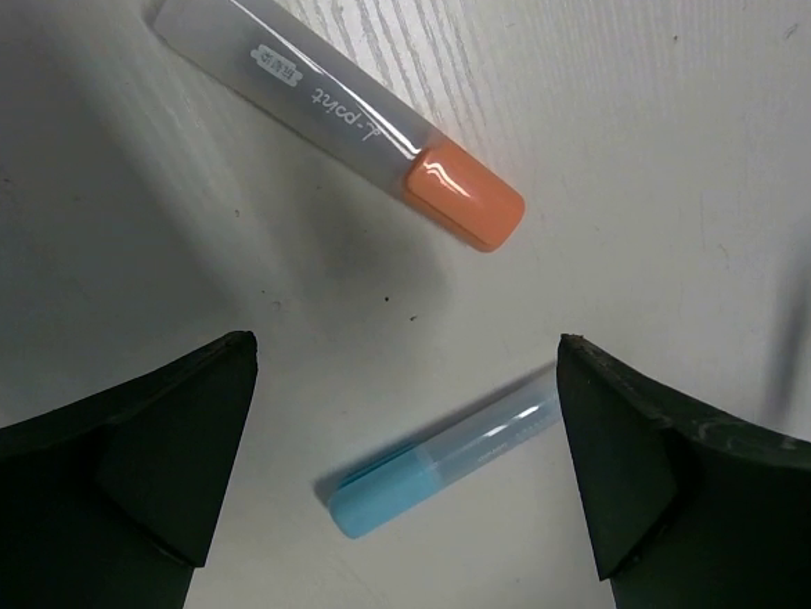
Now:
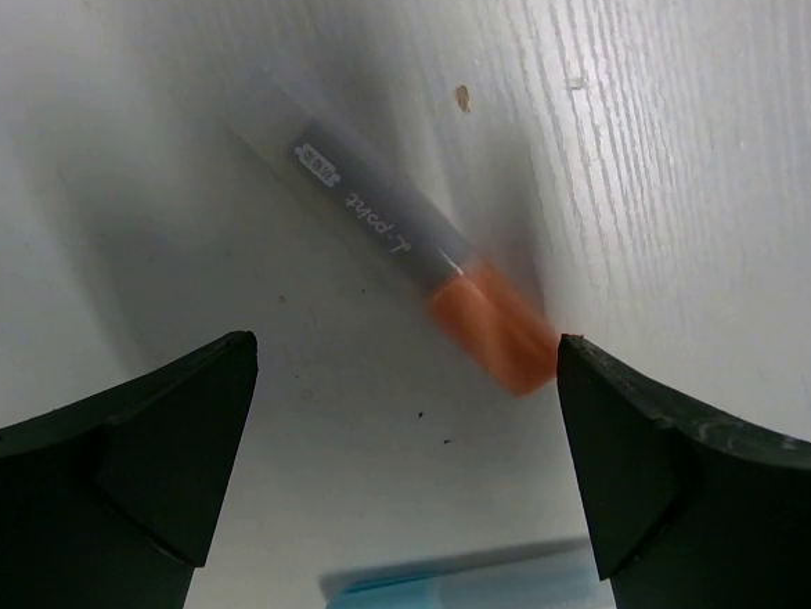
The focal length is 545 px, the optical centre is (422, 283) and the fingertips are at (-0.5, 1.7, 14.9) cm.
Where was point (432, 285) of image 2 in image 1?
[403, 166]
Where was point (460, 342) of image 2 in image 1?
[430, 218]
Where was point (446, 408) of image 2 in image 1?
[411, 286]
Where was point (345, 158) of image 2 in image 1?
[301, 52]
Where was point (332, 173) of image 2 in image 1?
[294, 72]
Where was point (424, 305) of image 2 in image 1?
[395, 187]
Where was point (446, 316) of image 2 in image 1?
[419, 192]
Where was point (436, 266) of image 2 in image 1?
[404, 146]
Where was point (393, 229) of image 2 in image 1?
[362, 117]
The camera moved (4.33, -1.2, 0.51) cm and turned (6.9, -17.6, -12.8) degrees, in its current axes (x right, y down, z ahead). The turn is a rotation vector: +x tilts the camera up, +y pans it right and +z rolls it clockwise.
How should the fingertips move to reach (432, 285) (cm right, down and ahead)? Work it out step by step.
In image 1: (403, 166)
Lens distortion: small
Corrected for the turn = (403, 166) rotated by (-6.9, 17.6, 12.8) degrees = (592, 247)
Disparity in x = 592 - 432 = 160 px
Pixels from centre = 592 - 422 = 170 px
Depth = (focal length × move right - pixels from centre × move ahead) / disparity = (545 × 4.33 - 170 × 0.51) / 160 = (2359.85 - 86.7) / 160 = 2273.15 / 160 = 14.2 cm
Right of the camera = (x - centre x) × depth / focal length = (432 - 422) × 14.2 / 545 = 0.3 cm
Down from the camera = (y - centre y) × depth / focal length = (285 - 283) × 14.2 / 545 = 0.1 cm
From the fingertips = (right, down, depth) - fingertips = (0.3, 0.1, 14.2) - (-0.5, 1.7, 14.9) = (0.8, -1.6, -0.7) cm
Between the fingers? maybe
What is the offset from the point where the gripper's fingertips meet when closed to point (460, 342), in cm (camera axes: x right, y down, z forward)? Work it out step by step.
In image 1: (430, 218)
Lens distortion: small
Corrected for the turn = (430, 218) rotated by (-6.9, 17.6, 12.8) degrees = (610, 305)
Disparity in x = 610 - 460 = 150 px
Pixels from centre = 610 - 422 = 188 px
Depth = (focal length × move right - pixels from centre × move ahead) / disparity = (545 × 4.33 - 188 × 0.51) / 150 = (2359.85 - 95.88) / 150 = 2263.97 / 150 = 15.1 cm
Right of the camera = (x - centre x) × depth / focal length = (460 - 422) × 15.1 / 545 = 1.1 cm
Down from the camera = (y - centre y) × depth / focal length = (342 - 283) × 15.1 / 545 = 1.6 cm
From the fingertips = (right, down, depth) - fingertips = (1.1, 1.6, 15.1) - (-0.5, 1.7, 14.9) = (1.6, -0.1, 0.2) cm
Between the fingers? yes
